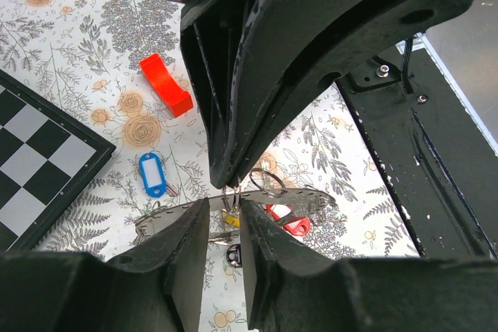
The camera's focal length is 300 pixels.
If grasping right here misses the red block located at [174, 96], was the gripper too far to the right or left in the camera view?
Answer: right
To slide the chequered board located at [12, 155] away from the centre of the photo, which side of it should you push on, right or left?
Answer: right
